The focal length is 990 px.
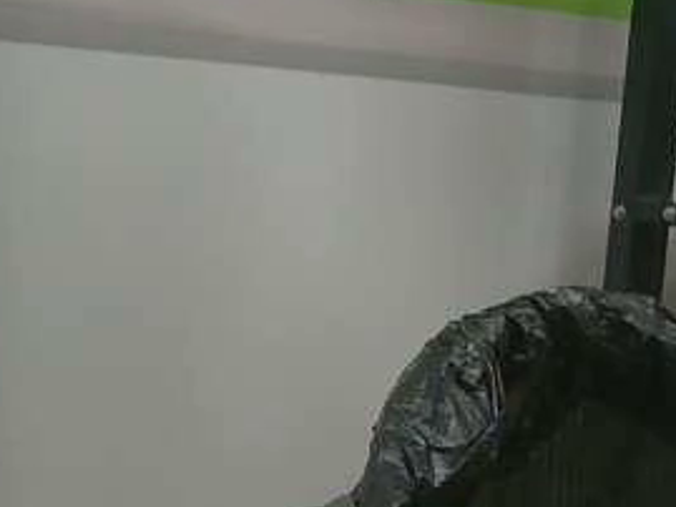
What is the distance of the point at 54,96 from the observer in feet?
2.962

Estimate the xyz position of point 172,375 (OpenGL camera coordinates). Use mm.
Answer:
(-160, -118, -950)

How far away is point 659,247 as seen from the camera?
35.79 inches

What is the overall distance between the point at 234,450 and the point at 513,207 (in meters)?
0.378

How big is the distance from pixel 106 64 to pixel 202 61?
88mm

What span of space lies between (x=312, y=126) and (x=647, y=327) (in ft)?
2.315

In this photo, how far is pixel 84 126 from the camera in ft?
2.992

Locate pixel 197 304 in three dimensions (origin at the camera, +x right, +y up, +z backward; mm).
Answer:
(-136, -50, -952)

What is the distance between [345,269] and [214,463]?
231 mm

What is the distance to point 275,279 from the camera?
969mm

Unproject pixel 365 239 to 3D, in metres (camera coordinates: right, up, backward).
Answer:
(0.027, 0.013, -0.990)

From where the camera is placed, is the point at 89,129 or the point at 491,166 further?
the point at 491,166

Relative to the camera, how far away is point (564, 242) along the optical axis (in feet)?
3.438

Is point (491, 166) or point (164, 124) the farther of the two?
point (491, 166)

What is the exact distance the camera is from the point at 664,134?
91.0 centimetres

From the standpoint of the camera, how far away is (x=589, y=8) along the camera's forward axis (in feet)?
3.398

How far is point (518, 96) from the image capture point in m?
1.022

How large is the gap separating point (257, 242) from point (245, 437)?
19.5 centimetres

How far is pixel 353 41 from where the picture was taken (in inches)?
38.28

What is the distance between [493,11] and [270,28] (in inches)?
9.08
